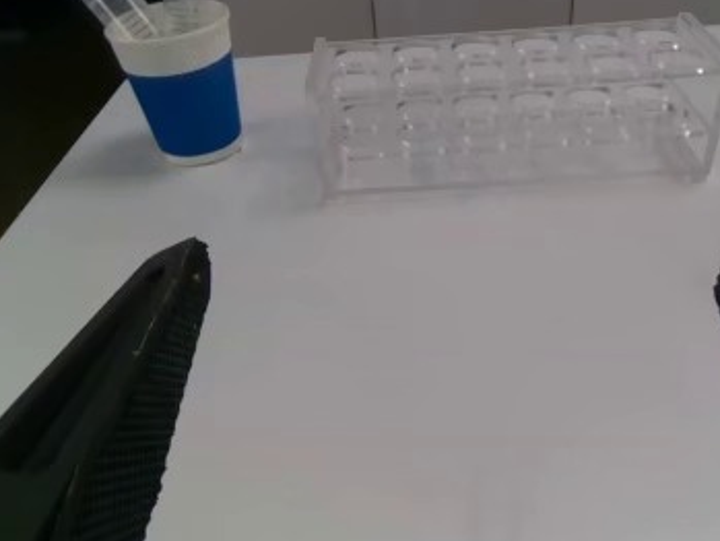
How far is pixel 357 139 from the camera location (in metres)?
0.400

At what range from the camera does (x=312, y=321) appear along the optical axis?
334 mm

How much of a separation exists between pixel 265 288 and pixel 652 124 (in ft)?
0.807

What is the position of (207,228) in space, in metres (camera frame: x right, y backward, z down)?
(-0.092, -0.411, -0.025)

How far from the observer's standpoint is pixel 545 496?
244 millimetres

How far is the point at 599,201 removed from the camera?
15.31 inches

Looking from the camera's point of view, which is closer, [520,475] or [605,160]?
[520,475]

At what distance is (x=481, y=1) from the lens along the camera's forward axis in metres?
1.322

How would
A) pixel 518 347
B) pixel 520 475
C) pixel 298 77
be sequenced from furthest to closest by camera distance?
pixel 298 77
pixel 518 347
pixel 520 475

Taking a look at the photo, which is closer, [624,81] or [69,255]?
[624,81]

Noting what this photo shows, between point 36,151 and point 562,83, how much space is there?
7.289 feet

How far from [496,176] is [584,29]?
10.9 cm

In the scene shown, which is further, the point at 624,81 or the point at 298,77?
the point at 298,77

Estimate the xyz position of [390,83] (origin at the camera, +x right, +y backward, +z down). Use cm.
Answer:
(1.9, -38.8, -10.8)

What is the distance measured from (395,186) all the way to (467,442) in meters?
0.195

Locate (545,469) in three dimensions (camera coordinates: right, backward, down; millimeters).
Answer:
(72, -253, 77)

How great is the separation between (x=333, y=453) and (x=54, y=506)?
0.682 ft

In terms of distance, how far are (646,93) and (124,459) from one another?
1.231 ft

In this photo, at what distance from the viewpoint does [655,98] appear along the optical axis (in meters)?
0.378

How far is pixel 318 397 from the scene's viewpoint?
0.295 m

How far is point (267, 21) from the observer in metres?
1.269

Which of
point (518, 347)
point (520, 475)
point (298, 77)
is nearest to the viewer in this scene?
point (520, 475)

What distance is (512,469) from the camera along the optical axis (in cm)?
25.4
